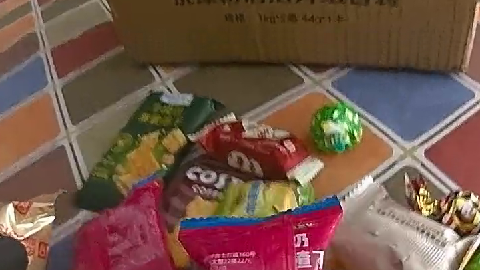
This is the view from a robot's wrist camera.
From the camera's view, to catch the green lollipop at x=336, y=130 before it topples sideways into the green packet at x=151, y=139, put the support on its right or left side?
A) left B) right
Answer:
A
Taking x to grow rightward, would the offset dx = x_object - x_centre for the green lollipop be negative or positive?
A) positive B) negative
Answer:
A
